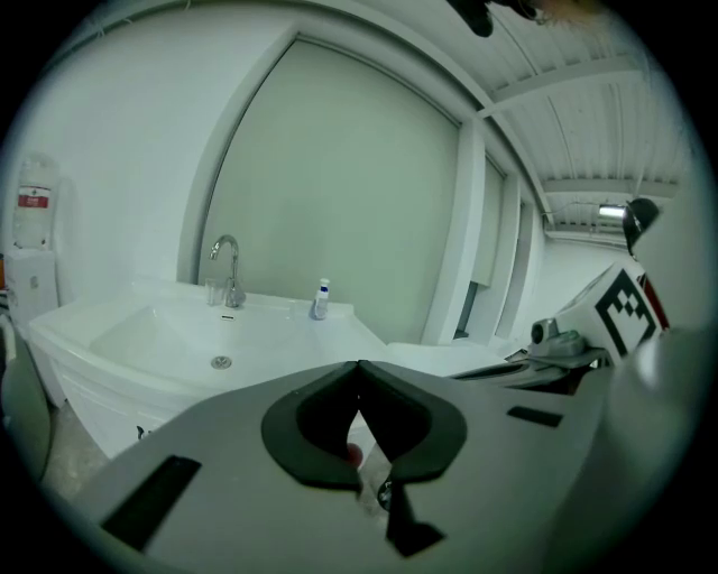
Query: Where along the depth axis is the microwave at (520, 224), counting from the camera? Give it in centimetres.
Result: Not in view
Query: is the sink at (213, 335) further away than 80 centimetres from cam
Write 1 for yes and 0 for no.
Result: 0
